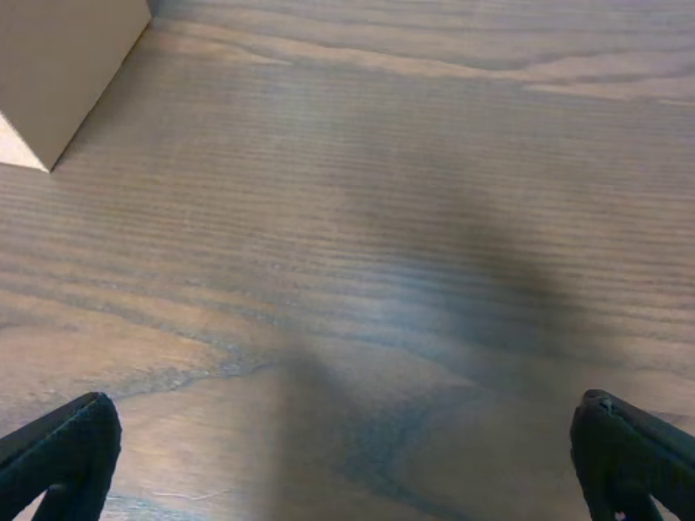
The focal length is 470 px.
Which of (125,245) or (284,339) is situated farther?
(125,245)

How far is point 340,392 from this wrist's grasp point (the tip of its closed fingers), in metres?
0.092

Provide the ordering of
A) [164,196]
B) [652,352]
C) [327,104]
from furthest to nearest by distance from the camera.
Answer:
[327,104]
[164,196]
[652,352]

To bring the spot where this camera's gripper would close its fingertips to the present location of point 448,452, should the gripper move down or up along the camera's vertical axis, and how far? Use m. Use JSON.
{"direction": "down", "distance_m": 0.037}

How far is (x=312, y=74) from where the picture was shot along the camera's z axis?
0.276m

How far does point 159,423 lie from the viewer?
0.584ft

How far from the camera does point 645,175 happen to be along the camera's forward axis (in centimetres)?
24.3

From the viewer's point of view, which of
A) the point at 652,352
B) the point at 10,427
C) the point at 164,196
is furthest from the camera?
the point at 164,196

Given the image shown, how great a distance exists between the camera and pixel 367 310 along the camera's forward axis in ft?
0.666

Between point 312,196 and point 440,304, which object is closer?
point 440,304

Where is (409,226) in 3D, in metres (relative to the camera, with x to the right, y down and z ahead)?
(0.029, -0.016, 0.224)

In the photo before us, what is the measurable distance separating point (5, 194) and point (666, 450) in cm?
27.6

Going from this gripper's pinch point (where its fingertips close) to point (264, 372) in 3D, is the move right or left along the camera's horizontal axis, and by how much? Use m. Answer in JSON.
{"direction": "left", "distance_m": 0.032}

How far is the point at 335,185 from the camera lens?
0.236m

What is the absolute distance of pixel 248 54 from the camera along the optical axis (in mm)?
284

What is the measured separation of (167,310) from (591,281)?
0.617 ft

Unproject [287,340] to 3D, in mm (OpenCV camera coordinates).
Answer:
(-25, 33, 196)

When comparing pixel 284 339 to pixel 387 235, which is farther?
pixel 387 235

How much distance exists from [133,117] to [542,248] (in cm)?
22.4

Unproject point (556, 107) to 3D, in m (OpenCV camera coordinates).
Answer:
(0.119, -0.087, 0.267)

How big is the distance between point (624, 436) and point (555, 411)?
0.374 ft

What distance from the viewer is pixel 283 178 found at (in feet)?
0.778

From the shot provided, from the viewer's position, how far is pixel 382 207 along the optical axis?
23.0cm

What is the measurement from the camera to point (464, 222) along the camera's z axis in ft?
0.743

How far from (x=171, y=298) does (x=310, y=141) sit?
0.109 m

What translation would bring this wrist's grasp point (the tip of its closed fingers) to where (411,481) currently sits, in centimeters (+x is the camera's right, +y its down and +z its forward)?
(2.5, 4.6, 7.5)

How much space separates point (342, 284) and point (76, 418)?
0.136 metres
